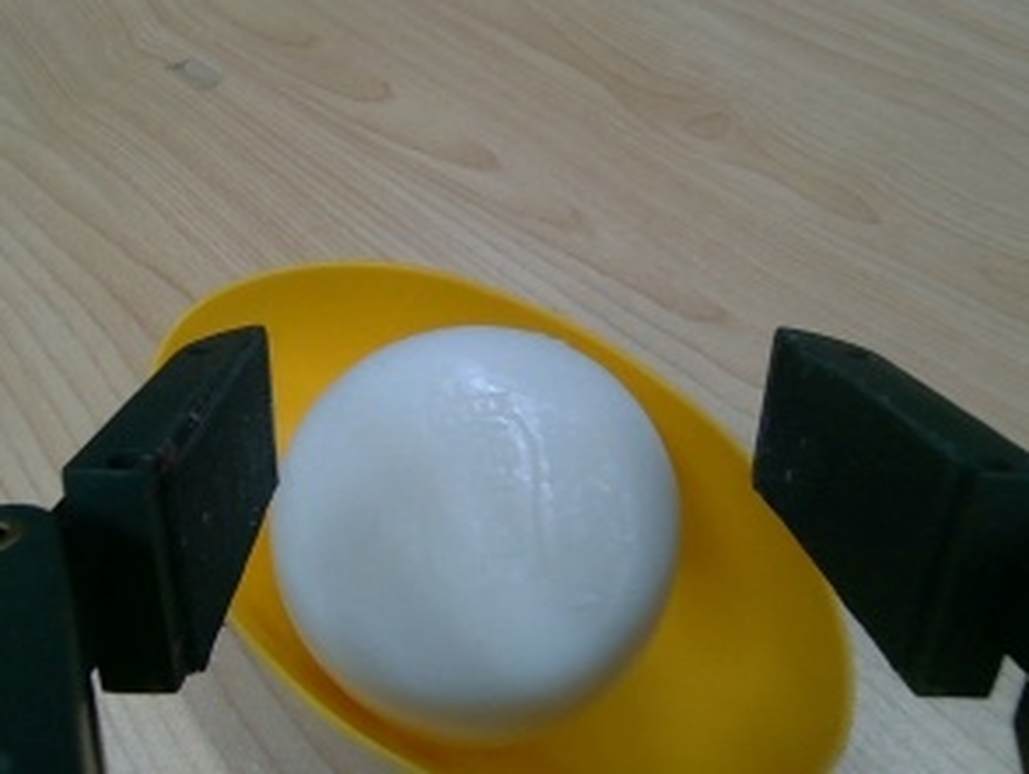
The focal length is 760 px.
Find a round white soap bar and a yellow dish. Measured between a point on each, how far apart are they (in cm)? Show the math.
Round white soap bar: at (474, 513), depth ≈ 11.2 cm
Yellow dish: at (729, 695), depth ≈ 11.7 cm
Offset in the image plane ≈ 4.9 cm
Depth offset = 11.7 − 11.2 = 0.5 cm
Distance = √(offset in the image plane² + depth offset²) = √(4.9² + 0.5²) = 4.9 cm
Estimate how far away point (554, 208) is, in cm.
22.6
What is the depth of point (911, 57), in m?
0.252
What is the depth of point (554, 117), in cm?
24.7
